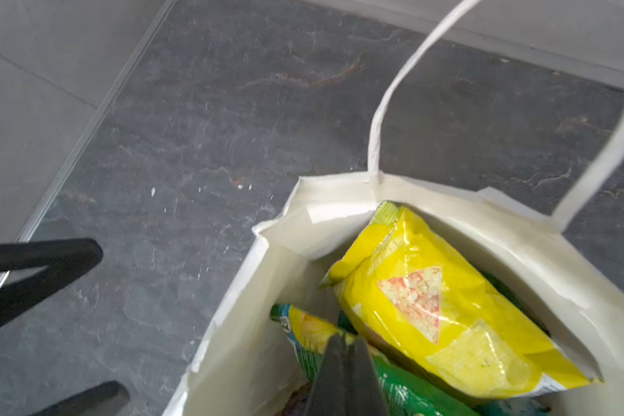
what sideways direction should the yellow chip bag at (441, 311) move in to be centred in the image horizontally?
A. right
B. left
B
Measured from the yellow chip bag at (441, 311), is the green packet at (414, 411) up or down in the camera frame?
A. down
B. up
A
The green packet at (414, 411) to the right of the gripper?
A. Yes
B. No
A
